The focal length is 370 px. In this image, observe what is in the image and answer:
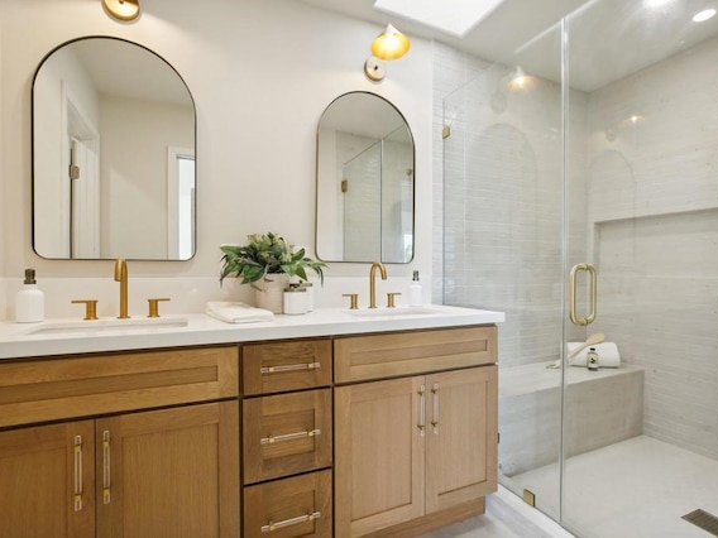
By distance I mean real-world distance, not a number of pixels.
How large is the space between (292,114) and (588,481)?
2.27 m

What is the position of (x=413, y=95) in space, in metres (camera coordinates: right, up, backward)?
(0.32, 1.02, -2.16)

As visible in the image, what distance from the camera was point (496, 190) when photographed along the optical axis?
2162 millimetres

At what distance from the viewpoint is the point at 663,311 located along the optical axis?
72.1 inches

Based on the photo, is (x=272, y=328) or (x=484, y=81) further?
(x=484, y=81)

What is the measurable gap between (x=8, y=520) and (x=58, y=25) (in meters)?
1.72

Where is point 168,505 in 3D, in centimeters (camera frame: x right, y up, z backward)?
(-57, -71, -111)

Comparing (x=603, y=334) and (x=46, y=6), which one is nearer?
(x=46, y=6)

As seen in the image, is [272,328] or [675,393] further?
[675,393]

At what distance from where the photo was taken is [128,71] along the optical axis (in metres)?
1.57

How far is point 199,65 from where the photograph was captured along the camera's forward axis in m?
1.67

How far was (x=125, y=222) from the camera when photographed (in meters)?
1.55

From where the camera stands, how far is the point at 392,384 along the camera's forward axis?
4.68ft

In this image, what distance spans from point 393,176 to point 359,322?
1049mm

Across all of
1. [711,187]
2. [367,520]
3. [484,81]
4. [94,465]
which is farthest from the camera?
[484,81]

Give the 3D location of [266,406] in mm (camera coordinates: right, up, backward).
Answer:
(-307, -454, -1220)

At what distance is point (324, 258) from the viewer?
1.90 m

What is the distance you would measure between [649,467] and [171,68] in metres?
2.86

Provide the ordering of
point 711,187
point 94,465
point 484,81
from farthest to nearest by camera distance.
1. point 484,81
2. point 711,187
3. point 94,465

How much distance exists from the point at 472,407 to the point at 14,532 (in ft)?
4.98

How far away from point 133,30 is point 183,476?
1755 mm

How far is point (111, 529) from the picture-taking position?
106 centimetres

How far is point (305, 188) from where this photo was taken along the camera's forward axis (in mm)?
1877
